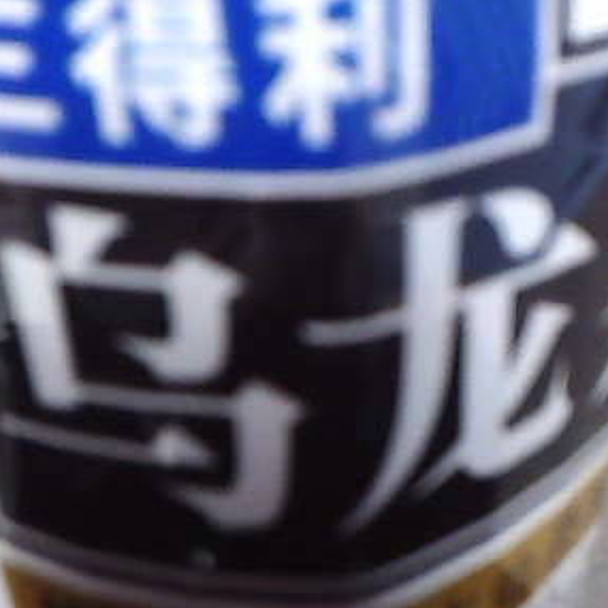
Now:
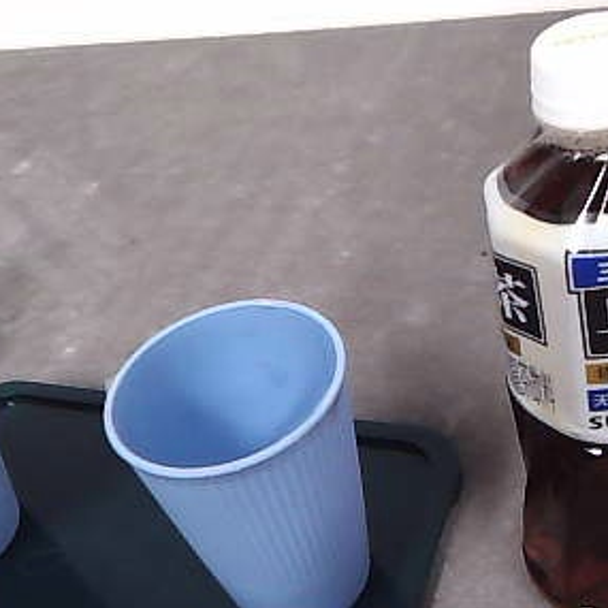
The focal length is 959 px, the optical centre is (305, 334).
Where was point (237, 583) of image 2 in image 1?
out of view
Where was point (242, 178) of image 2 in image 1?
out of view
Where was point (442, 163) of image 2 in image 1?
hidden
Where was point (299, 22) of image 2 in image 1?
out of view
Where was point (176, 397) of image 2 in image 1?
out of view
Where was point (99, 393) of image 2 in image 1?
out of view
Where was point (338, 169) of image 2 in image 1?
hidden
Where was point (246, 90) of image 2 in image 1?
out of view
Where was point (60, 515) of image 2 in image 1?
out of view
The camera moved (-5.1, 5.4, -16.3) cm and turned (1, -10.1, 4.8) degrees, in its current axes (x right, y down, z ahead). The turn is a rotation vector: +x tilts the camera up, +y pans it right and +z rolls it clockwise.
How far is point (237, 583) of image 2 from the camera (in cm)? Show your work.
Match in image 1: out of view, so can't triangulate
Estimated depth ≈ 34.0 cm
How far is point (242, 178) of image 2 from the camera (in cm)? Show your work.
Match in image 1: out of view, so can't triangulate
Estimated depth ≈ 62.2 cm
